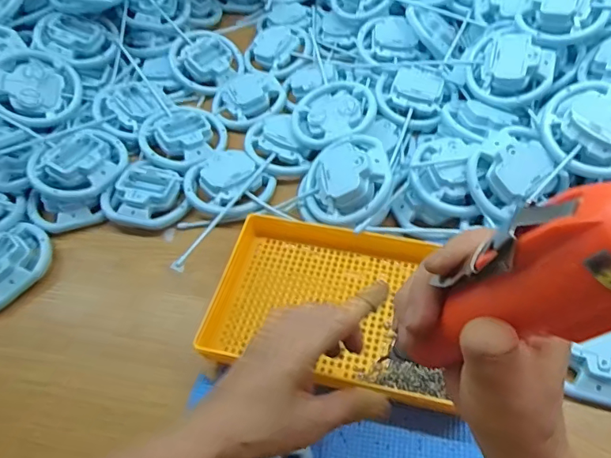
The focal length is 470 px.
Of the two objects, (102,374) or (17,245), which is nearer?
(102,374)

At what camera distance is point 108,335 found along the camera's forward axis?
0.50 m

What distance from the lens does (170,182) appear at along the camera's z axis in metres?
0.56

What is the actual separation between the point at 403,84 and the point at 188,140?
0.905 feet

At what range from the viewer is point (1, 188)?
580 millimetres

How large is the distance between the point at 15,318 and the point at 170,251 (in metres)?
0.16

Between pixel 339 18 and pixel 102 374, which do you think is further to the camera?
pixel 339 18

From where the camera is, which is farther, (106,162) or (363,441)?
(106,162)

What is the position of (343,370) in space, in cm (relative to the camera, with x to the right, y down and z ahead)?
(3.5, 12.4, 42.0)

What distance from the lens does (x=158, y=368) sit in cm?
47.8

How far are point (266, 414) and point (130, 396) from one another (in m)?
0.22

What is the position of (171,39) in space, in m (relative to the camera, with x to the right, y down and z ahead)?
(-0.200, -0.291, 0.721)

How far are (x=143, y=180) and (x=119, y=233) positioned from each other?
0.07m

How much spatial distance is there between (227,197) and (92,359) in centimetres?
20.9

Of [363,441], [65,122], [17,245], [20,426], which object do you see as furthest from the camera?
[65,122]

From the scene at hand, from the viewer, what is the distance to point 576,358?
1.293ft

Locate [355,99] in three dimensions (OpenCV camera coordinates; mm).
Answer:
(62, -157, 557)

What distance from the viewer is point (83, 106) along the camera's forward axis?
647 mm

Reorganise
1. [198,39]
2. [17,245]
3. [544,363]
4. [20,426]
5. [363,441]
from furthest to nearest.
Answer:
[198,39] > [17,245] > [20,426] > [363,441] > [544,363]

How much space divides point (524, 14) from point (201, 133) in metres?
0.42

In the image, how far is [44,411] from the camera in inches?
18.11

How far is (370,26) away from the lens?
651 mm

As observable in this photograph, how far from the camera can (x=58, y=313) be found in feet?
1.70
